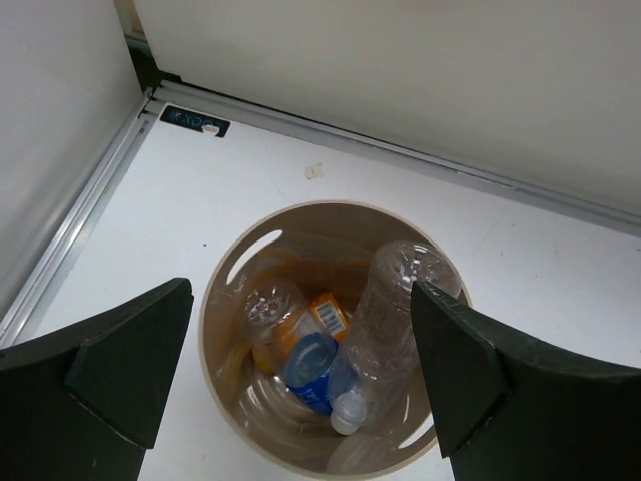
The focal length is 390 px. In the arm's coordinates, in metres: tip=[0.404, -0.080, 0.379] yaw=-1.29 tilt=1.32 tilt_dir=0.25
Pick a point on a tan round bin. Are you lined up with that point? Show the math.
Tan round bin: at (324, 250)
Spot straight below the gripper: (281, 372)
Error right in the image ≈ 0.033 m
Error up in the image ≈ 0.099 m
Image right, in the arm's axes = (cos(yaw), sin(yaw)) = (cos(-1.29), sin(-1.29)) = (0.277, -0.961)
Image up, in the arm's axes = (-sin(yaw), cos(yaw)) = (0.961, 0.277)
Move = error right × image right + error up × image up = 0.033 × (0.277, -0.961) + 0.099 × (0.961, 0.277) = (0.104, -0.004) m
Goal = tip + move = (0.404, -0.080) + (0.104, -0.004) = (0.508, -0.084) m
Length of the move = √(0.104² + (-0.004)²) = 0.104 m
Lined up (within 0.02 m)? 0.104 ≥ 0.02, so no
